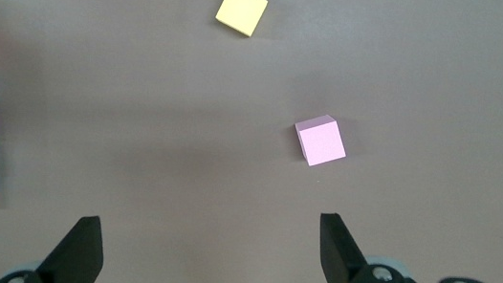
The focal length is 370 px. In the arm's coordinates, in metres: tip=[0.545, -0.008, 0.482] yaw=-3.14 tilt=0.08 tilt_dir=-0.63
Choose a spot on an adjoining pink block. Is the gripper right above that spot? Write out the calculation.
Adjoining pink block: pixel (319, 133)
Going straight down, the gripper lands at: (244, 101)
Error right in the picture: about 0.119 m
Error up in the picture: about -0.044 m
Picture right, in the arm's axes = (cos(yaw), sin(yaw)) = (cos(-3.14), sin(-3.14)) = (-1.000, -0.002)
Picture up, in the arm's axes = (-sin(yaw), cos(yaw)) = (0.002, -1.000)
Move = error right * picture right + error up * picture up = 0.119 * (-1.000, -0.002) + (-0.044) * (0.002, -1.000) = (-0.119, 0.044) m
Goal = tip + move = (0.545, -0.008) + (-0.119, 0.044) = (0.426, 0.036) m
Distance to move = sqrt((-0.119)^2 + 0.044^2) = 0.127 m
Lined up (within 0.02 m)? 0.127 >= 0.02, so no
